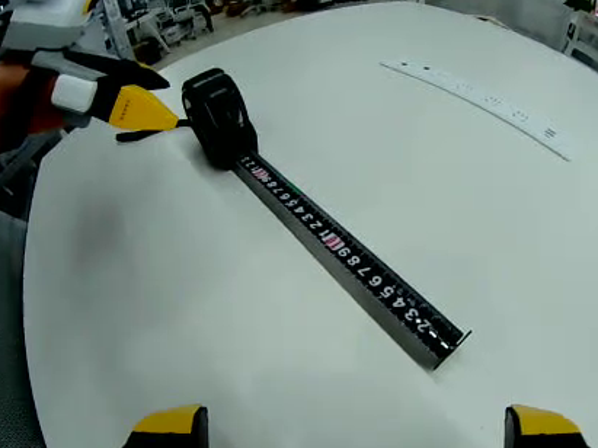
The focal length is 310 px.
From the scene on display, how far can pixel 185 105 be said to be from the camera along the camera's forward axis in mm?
284

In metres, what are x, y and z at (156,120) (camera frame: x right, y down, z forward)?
(-0.100, -0.073, 0.188)

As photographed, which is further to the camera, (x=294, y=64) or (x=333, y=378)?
(x=294, y=64)

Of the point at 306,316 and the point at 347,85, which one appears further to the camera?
the point at 347,85

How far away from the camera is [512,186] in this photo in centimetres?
22.9

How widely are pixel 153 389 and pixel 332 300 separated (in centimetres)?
13.8

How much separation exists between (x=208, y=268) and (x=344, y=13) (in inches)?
31.25

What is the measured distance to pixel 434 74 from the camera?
38.5 centimetres

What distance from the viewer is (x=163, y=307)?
208 mm

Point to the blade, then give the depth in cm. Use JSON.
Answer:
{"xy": [342, 258], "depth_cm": 19.5}

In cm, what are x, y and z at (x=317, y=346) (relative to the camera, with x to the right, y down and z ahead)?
(1.0, 7.3, 17.2)

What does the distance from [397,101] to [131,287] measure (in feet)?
1.114

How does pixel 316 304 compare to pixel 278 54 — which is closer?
pixel 316 304

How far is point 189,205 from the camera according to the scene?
0.890ft

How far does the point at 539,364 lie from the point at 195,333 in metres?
0.228

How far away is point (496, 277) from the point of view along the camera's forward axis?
0.585 ft

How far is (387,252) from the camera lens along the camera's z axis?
20.6 cm

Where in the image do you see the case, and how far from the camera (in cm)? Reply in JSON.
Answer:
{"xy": [220, 114], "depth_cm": 25.7}

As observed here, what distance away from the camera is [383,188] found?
24.6 cm
